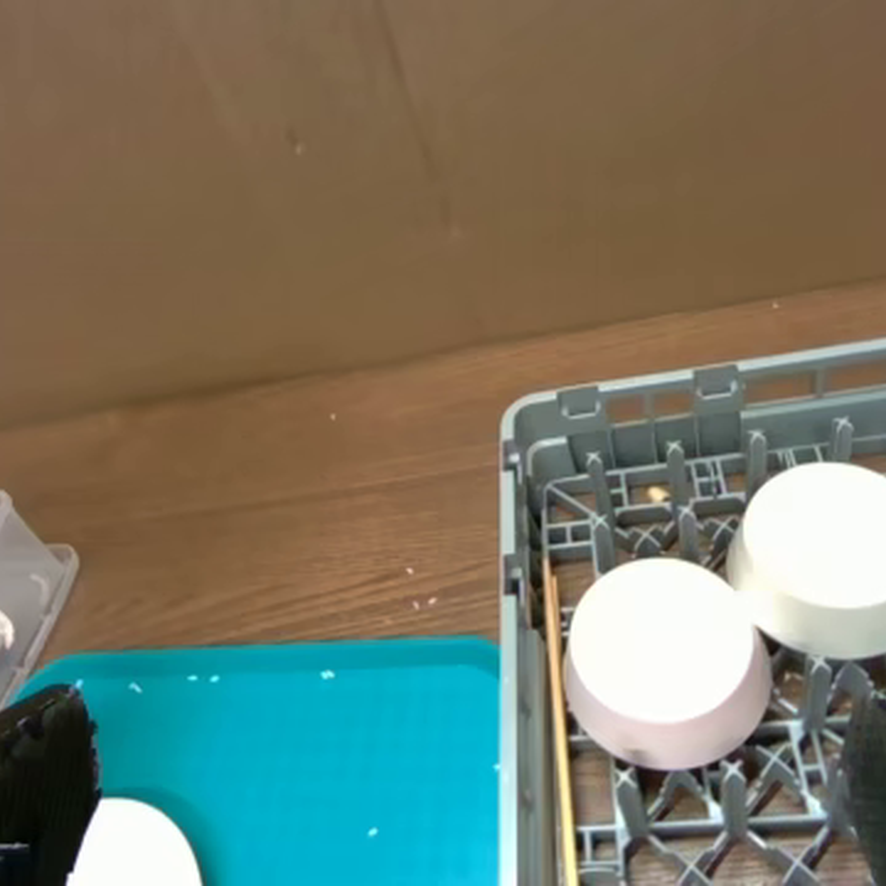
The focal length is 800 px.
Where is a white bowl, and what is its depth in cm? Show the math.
Position in the image: (665, 653)
Endpoints: (668, 559), (668, 769)
Span in the image = 769 - 559 = 210 px
Actual span ≈ 11.1 cm
Depth = focal length * actual span / span in the image = 800 * 11.1 / 210 = 42.3 cm
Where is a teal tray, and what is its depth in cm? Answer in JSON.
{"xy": [311, 749], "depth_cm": 54.2}
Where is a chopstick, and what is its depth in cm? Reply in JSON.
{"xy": [552, 586], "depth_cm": 55.9}
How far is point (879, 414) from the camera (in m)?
0.553
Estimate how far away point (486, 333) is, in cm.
77.2
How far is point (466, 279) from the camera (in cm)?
72.7
